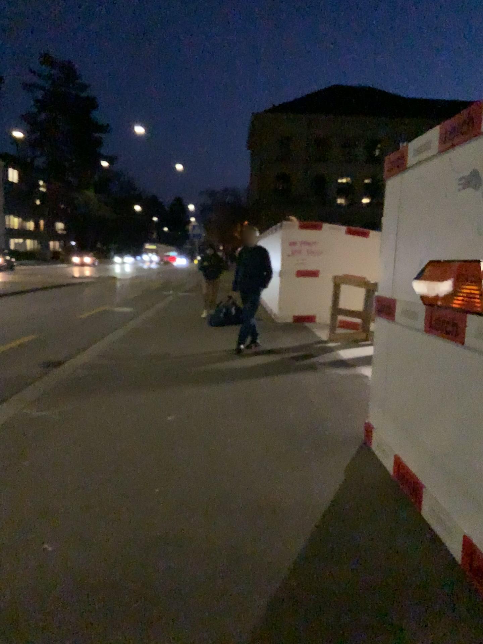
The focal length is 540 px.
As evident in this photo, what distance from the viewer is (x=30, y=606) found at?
209 centimetres

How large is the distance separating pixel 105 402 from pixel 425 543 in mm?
3186

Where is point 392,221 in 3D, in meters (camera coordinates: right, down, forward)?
(0.98, -0.60, 3.50)

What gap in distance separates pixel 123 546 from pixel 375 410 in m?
1.93

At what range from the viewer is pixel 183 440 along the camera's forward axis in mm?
3990

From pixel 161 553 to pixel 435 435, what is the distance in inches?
58.5

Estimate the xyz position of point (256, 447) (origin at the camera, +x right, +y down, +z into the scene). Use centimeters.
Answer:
(12, 95, 387)

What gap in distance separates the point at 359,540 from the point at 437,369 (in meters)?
0.94

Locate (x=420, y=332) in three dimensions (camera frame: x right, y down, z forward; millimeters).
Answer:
(984, 94, 2963)

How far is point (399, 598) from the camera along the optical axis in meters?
2.20

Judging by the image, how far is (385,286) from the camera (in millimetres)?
3582

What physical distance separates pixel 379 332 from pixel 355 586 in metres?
1.80

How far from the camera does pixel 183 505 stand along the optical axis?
9.68ft

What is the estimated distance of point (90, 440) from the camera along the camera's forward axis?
3951 millimetres

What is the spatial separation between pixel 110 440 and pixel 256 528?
1616 millimetres

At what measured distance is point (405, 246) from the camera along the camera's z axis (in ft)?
11.4

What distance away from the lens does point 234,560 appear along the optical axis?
242cm

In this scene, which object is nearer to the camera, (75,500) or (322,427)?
(75,500)

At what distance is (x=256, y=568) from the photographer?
237 centimetres
